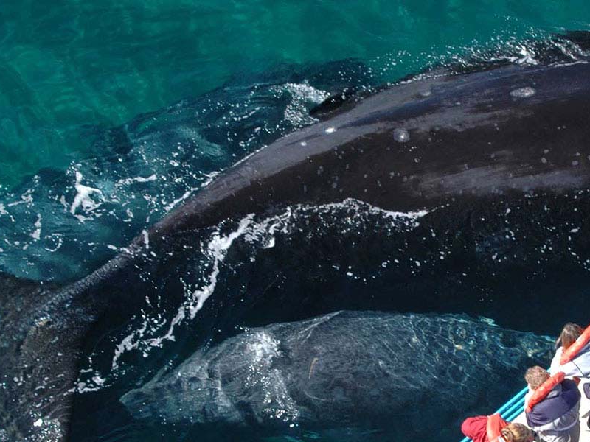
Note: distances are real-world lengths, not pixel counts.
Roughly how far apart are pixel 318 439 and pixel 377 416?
0.74 meters

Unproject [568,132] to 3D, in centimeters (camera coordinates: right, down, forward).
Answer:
(303, -99, 1099)

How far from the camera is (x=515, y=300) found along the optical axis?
11828mm

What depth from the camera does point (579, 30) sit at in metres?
14.1

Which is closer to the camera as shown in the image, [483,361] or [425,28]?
[483,361]

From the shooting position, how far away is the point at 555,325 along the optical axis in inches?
479

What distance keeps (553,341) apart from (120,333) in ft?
16.6

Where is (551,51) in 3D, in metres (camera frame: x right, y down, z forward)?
(3.34, -2.24, 12.94)

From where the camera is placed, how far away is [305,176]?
11.1 m

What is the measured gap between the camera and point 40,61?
15.3 meters

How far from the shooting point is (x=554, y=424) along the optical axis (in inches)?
341

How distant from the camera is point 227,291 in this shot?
1158cm

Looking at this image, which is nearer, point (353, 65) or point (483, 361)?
point (483, 361)

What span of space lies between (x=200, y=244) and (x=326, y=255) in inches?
53.8

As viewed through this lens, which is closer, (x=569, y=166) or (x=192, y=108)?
(x=569, y=166)

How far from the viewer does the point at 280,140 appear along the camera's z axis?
11680 mm

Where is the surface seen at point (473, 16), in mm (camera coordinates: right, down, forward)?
(2686, -3099, 15077)

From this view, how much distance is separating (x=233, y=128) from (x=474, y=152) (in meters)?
3.56

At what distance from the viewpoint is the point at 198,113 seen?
1390 centimetres

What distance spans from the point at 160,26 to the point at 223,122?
2859 mm

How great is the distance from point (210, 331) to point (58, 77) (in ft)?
16.8
